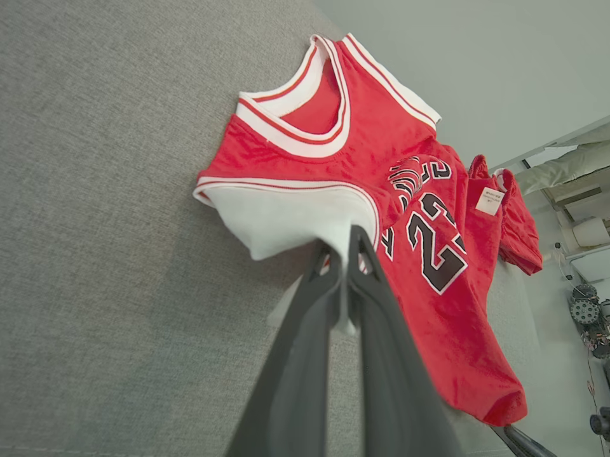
depth to point 420,200 (millimeters)	299
3D dist point 183,198 to point 72,204 (millimeters)	47
point 67,290 camera distance (millimeters)	137
camera-to-point 98,181 distance (millimeters)	148
nearest pick (point 72,204, point 232,289)	point 72,204
Distance (point 98,181, point 232,289) (millimeters)	84
point 67,290 → point 420,200 length (millimeters)	274
point 183,198 range from camera (millimeters)	170
